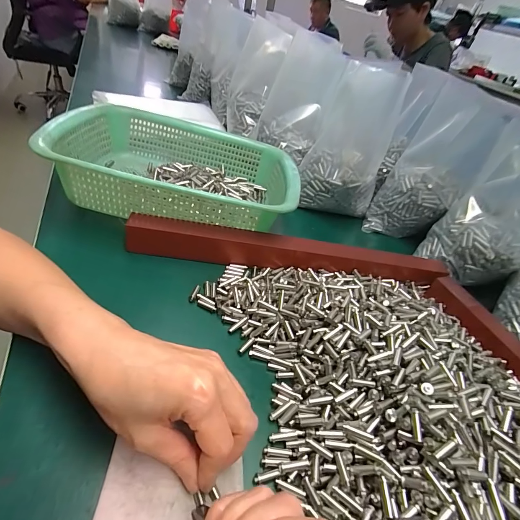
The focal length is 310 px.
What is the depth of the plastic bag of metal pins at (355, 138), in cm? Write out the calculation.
Endpoints: (375, 61), (325, 212)
Physical size ~ 25.3 cm
Size in pixels = sqrt((375 - 325)**2 + (212 - 61)**2) = 159 px
Distance = focal length * physical size / size in pixels = 310 * 25.3 / 159 = 49.3 cm
